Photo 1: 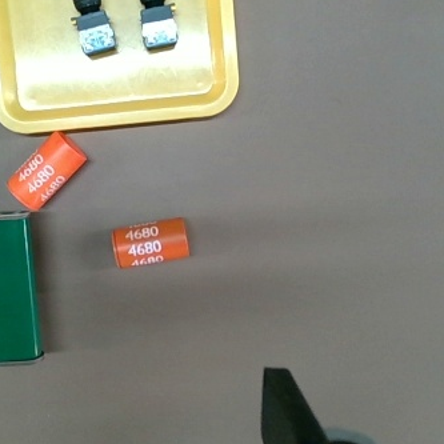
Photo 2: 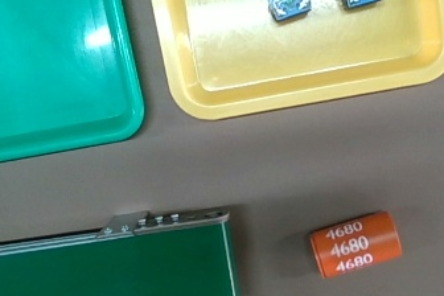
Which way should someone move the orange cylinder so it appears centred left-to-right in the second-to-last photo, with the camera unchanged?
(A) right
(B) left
(A) right
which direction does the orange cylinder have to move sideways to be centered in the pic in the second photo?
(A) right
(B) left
(B) left
